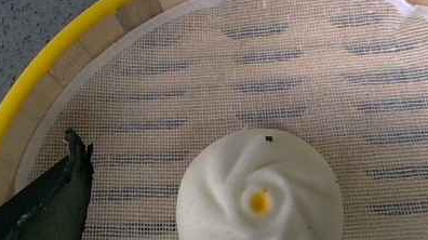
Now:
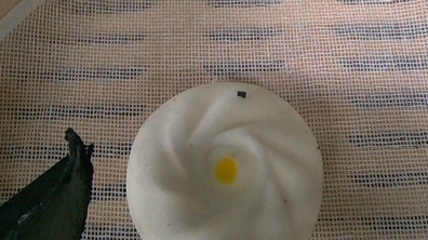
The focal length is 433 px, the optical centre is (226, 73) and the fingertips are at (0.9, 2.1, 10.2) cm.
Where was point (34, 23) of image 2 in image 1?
[93, 85]
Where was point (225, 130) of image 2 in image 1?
[256, 169]
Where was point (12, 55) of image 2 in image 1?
[76, 113]
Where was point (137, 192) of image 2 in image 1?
[186, 225]
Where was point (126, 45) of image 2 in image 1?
[170, 100]
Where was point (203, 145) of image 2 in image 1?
[239, 182]
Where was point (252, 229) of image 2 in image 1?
out of view
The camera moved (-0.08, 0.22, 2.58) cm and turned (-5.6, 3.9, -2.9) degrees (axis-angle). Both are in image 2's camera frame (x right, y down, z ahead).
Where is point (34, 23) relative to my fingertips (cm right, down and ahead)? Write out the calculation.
Same point in image 1: (93, 85)
Lens distortion: small
Without the rotation = (93, 85) rotated by (5.6, -3.9, 2.9) degrees = (60, 35)
Parallax in x = 60 − 34 = 26 px
Pixels from centre = 60 − 226 = -166 px
Depth = (focal length × move right − pixels from centre × move ahead) / parallax = (433 × (-0.08) − (-166) × 2.58) / 26 = (-34.64 − (-428.28)) / 26 = 393.64 / 26 = 15.1 cm
Right of the camera = (x − centre x) × depth / focal length = (34 − 226) × 15.1 / 433 = -6.7 cm
Down from the camera = (y − centre y) × depth / focal length = (23 − 73) × 15.1 / 433 = -1.7 cm
From the fingertips = (right, down, depth) − fingertips = (-6.7, -1.7, 15.1) − (0.9, 2.1, 10.2) = (-7.6, -3.8, 4.9) cm
Between the fingers? no
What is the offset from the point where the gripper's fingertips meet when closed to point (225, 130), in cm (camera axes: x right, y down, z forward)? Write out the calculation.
Same point in image 1: (256, 169)
Lens distortion: small
Without the rotation = (256, 169) rotated by (5.6, -3.9, 2.9) degrees = (222, 126)
Parallax in y = 126 − 130 = -4 px, too small to triangulate
Depth by eye ≈ 11.3 cm
Right of the camera = (x − centre x) × depth / focal length = (225 − 226) × 11.3 / 433 = 0.0 cm
Down from the camera = (y − centre y) × depth / focal length = (130 − 73) × 11.3 / 433 = 1.5 cm
From the fingertips = (right, down, depth) − fingertips = (0.0, 1.5, 11.3) − (0.9, 2.1, 10.2) = (-0.9, -0.6, 1.1) cm
Between the fingers? maybe
